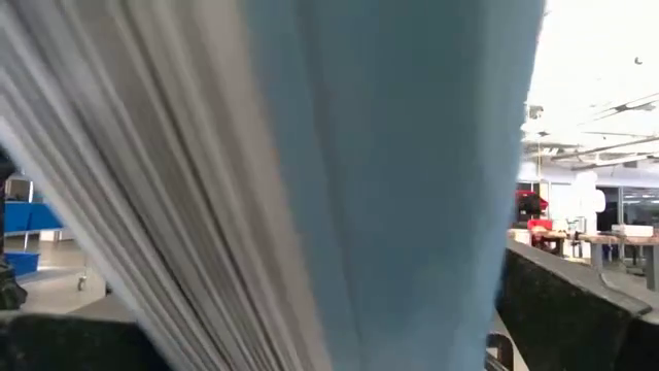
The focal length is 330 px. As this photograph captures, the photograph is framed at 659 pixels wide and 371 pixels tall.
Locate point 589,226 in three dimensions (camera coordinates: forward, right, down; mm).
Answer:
(3020, 2385, 355)

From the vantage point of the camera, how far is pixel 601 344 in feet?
0.205

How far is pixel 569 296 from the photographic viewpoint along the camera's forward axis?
0.227 ft

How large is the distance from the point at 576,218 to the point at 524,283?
3.788 metres

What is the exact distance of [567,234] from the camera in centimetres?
314.3

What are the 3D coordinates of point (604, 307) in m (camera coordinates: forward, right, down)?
(0.061, 0.051, 0.022)

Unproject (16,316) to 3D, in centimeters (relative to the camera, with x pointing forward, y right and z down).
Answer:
(3.6, -3.4, 1.4)

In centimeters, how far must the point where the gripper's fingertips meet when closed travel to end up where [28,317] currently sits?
8.5

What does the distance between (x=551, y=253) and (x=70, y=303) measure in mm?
4638

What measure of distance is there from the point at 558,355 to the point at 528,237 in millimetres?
3595

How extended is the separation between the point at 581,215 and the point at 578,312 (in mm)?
3791

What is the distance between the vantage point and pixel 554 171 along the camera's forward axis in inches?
170.45

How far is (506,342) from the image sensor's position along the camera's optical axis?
68.4 centimetres

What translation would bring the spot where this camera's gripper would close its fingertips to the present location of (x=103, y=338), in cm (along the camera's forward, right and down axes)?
(-6.2, -4.3, 0.3)

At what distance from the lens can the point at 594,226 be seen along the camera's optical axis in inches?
118.33

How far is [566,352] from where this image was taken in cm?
7.1

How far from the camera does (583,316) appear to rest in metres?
0.066

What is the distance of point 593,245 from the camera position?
298.4 cm
